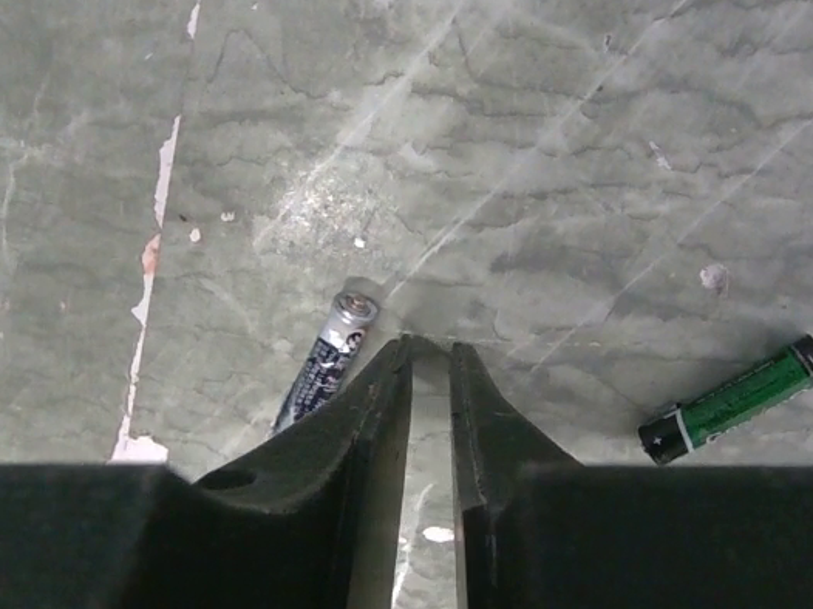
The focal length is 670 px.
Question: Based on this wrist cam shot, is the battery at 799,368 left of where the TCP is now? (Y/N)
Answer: N.

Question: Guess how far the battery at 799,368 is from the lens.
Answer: 13.8 cm.

